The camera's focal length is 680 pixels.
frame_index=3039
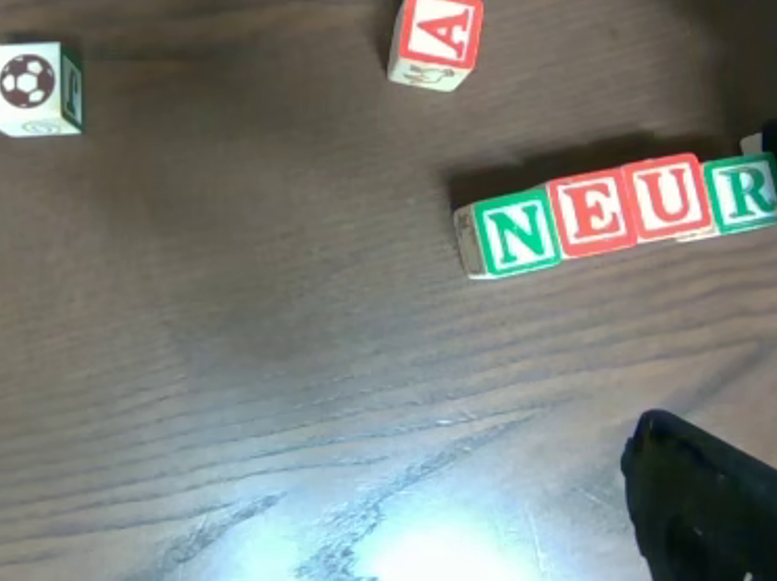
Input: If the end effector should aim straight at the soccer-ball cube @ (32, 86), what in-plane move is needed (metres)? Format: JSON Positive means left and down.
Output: {"left_m": 0.097, "down_m": -0.004}
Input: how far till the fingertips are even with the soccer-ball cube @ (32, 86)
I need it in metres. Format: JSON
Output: {"result_m": 0.177}
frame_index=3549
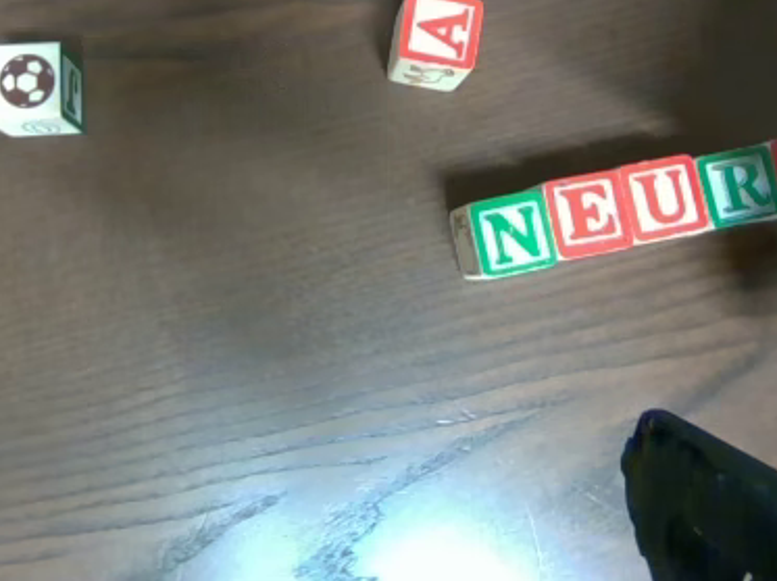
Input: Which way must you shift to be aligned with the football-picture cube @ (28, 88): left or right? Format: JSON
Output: {"result": "left"}
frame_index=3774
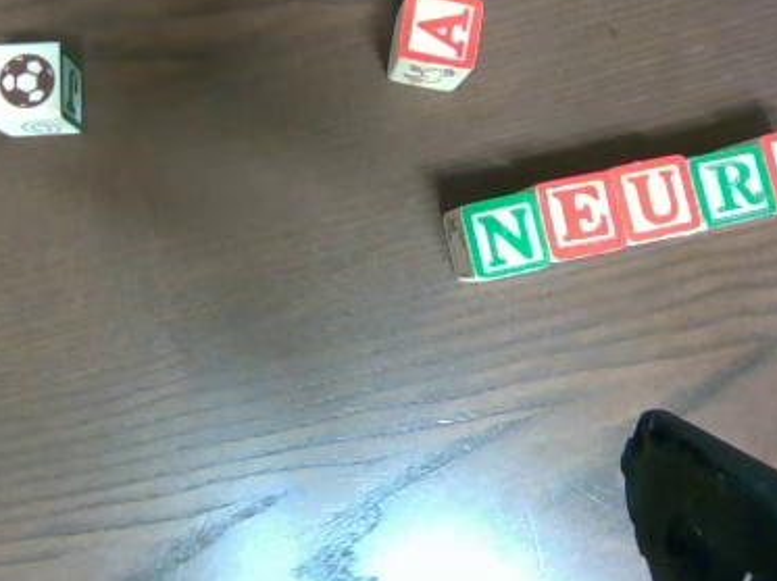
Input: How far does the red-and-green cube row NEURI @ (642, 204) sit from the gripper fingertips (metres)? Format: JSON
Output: {"result_m": 0.213}
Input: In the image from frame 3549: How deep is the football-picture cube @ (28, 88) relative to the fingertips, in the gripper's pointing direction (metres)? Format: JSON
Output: {"result_m": 0.178}
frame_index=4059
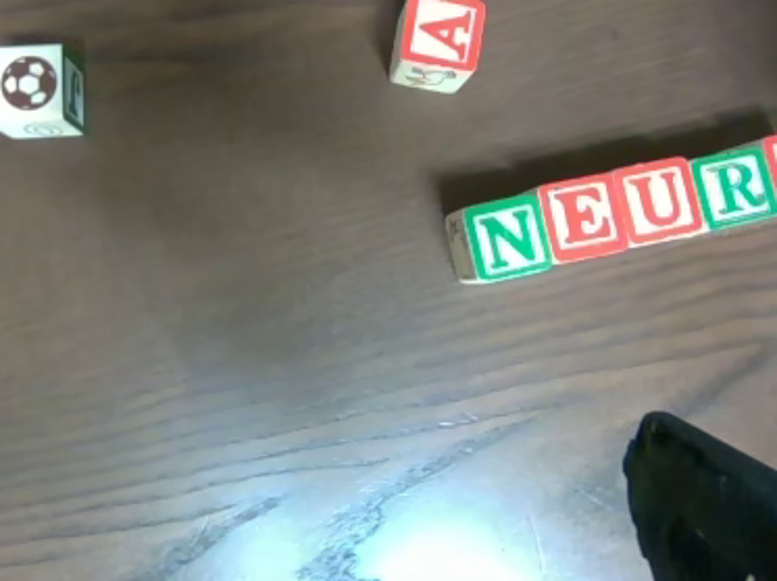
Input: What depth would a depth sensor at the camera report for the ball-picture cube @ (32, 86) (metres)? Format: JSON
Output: {"result_m": 0.253}
